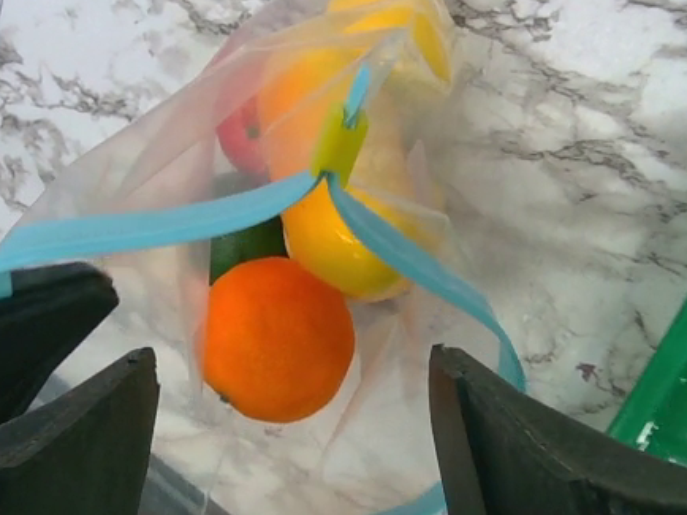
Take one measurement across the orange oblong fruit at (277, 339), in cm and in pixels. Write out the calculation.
Actual size ≈ 6.8 cm
Opposite edges: (204, 330), (353, 350)
Size in pixels = sqrt((353 - 204)^2 + (350 - 330)^2) = 150 px
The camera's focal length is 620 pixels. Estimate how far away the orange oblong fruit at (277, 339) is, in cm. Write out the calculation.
Distance = focal length * actual size / size in pixels = 620 * 6.8 / 150 = 28.1 cm
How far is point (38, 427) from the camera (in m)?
0.10
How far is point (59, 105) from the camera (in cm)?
48.2
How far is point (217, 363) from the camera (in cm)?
27.4
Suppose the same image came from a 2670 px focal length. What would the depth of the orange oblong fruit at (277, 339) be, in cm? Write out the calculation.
Distance = focal length * actual size / size in pixels = 2670 * 6.8 / 150 = 121.0 cm
